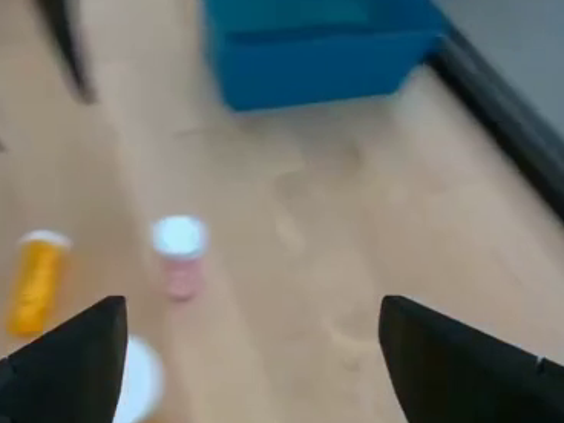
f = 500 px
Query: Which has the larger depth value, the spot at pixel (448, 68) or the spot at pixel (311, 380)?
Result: The spot at pixel (448, 68)
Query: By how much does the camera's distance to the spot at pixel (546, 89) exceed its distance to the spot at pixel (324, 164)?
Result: 1529 mm
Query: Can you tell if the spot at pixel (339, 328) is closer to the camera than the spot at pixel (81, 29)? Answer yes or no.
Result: Yes
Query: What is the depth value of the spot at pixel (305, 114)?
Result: 428 mm
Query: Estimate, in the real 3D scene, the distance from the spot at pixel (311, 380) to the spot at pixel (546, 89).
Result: 1938 mm
